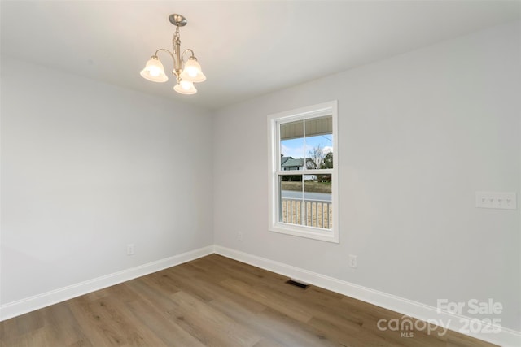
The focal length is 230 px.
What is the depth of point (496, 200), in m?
1.816
